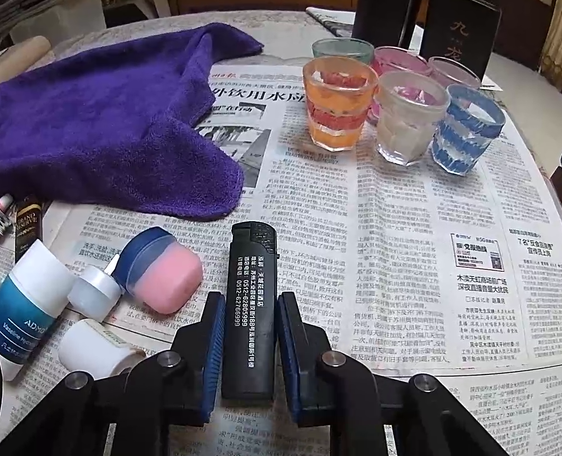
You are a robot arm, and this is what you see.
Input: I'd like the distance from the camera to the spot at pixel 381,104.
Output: Depth: 0.171 metres.
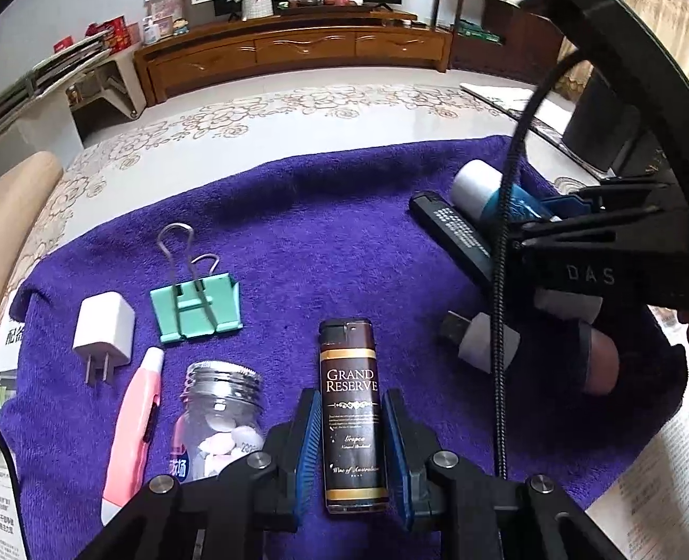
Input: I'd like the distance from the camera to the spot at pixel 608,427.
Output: Depth: 0.112 metres.
